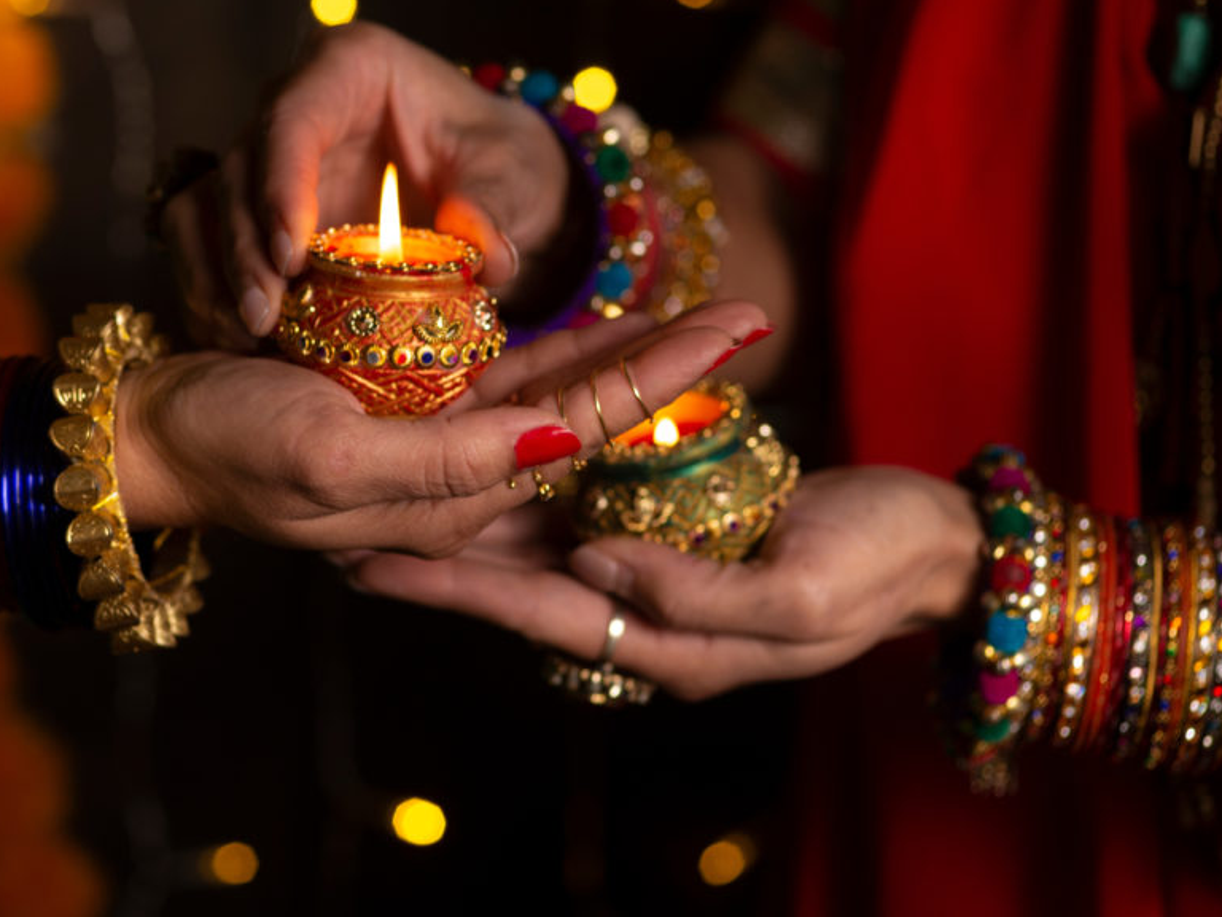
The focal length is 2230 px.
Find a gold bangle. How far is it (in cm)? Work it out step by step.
Pixel: (97, 489)
Edges: (86, 309), (145, 648)
Apparent size = √((145 - 86)² + (648 - 309)²) = 344 px
Real size ≈ 8.5 cm
Distance from the camera = focal length × real size / apparent size = 2230 × 8.5 / 344 = 55.1 cm
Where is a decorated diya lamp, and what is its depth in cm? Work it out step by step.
Pixel: (393, 312)
Edges: (306, 271), (487, 362)
Apparent size = √((487 - 306)² + (362 - 271)²) = 203 px
Real size ≈ 5.0 cm
Distance from the camera = focal length × real size / apparent size = 2230 × 5.0 / 203 = 54.9 cm
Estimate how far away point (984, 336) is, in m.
0.693
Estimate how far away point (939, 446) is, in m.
0.704
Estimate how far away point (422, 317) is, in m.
0.535
